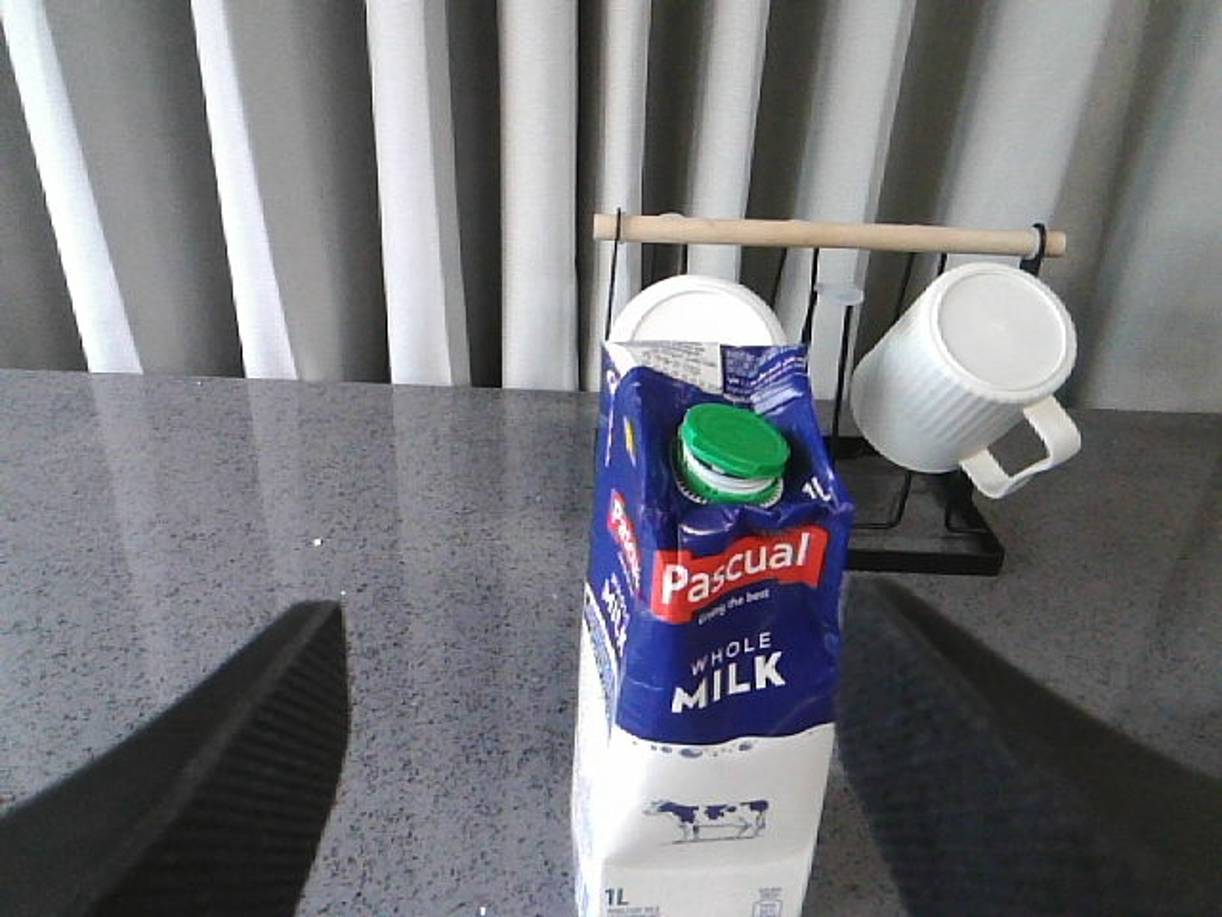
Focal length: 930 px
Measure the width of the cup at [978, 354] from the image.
113 mm or so.
